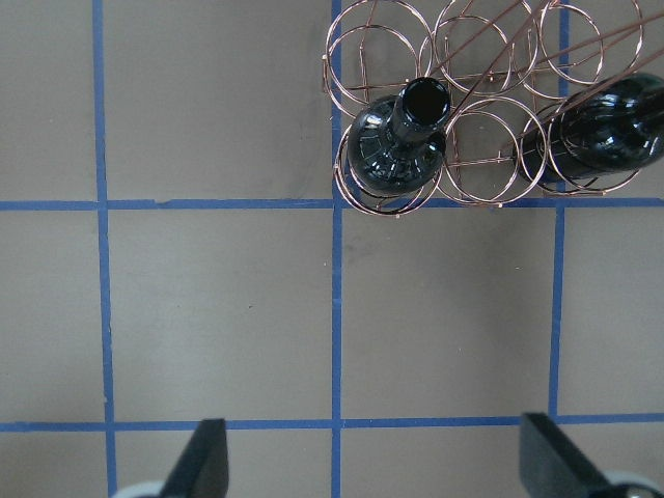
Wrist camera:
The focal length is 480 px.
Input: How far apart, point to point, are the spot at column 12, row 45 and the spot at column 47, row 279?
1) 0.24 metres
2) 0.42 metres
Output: 1
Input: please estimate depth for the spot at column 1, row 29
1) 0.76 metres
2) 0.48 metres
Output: 2
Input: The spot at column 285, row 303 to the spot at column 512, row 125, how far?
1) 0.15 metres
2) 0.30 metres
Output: 2
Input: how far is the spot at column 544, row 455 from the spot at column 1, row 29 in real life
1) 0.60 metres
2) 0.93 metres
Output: 1
